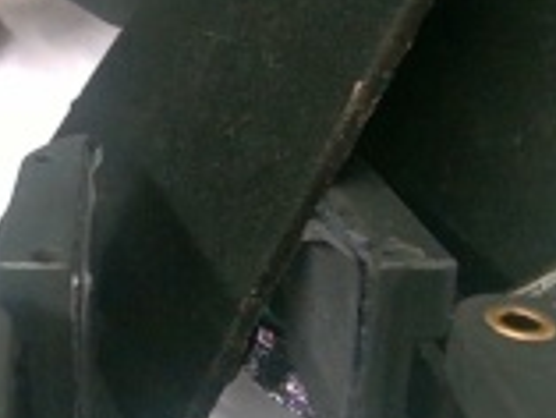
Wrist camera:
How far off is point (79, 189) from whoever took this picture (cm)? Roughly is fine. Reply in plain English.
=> Measured from the camera, point (79, 189) is 8 cm away.
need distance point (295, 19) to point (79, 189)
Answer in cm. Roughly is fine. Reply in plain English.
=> The real-world distance between point (295, 19) and point (79, 189) is approximately 3 cm.
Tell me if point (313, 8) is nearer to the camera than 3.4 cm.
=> no
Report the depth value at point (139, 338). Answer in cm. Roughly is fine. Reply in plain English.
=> The depth of point (139, 338) is 9 cm.
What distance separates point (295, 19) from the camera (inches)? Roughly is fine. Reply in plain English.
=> Point (295, 19) sits 3 in from the camera.
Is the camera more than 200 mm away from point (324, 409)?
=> no
